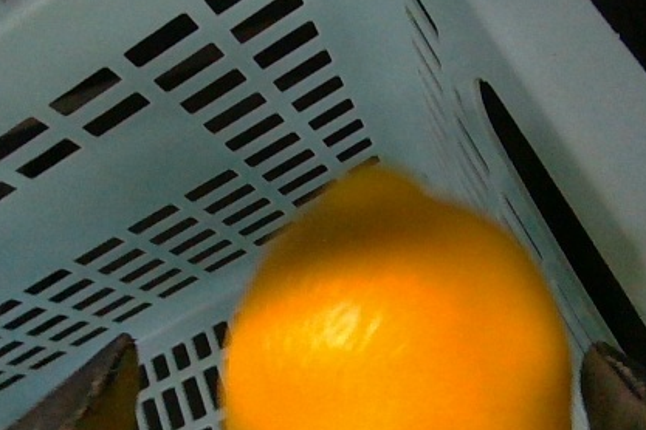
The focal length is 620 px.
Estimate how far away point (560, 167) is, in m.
0.109
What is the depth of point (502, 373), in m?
0.097
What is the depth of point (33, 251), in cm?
25.6
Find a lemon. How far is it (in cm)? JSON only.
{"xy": [394, 385], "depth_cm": 9.4}
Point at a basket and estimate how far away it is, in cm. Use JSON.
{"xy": [45, 44], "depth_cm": 17.9}
